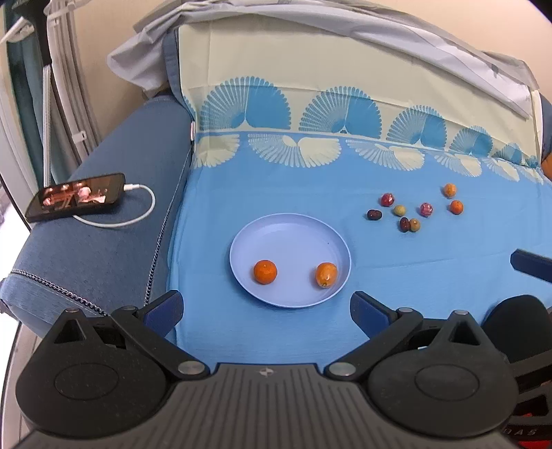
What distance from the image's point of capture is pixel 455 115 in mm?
689

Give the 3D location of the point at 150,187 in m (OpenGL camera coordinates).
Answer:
(-0.197, 0.072, -0.393)

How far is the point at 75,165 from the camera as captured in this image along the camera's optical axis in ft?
2.345

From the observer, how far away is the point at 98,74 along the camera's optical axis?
69.7cm

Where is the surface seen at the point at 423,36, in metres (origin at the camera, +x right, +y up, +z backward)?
(0.501, 0.629, -0.532)

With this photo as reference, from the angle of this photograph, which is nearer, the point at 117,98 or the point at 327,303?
the point at 327,303

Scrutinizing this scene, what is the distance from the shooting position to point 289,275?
0.409 meters

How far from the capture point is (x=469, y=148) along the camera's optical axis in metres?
0.763

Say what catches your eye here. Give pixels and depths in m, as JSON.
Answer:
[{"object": "armrest", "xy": [114, 214], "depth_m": 0.298}, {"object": "plate", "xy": [248, 238], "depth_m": 0.452}, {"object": "phone", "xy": [78, 197], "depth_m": 0.282}, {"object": "loose fruits", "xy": [426, 209], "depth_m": 0.512}]

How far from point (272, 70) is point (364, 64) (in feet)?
0.924

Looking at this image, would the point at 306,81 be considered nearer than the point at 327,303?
No

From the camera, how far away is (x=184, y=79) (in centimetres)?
61.3

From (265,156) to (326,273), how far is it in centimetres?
41.4

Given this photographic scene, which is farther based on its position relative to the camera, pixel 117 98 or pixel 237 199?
pixel 117 98

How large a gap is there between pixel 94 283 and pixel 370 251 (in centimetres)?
44.3

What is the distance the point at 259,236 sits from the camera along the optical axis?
0.462 m

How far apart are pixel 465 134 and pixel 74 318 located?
3.745 feet

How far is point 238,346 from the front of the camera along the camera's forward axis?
327mm
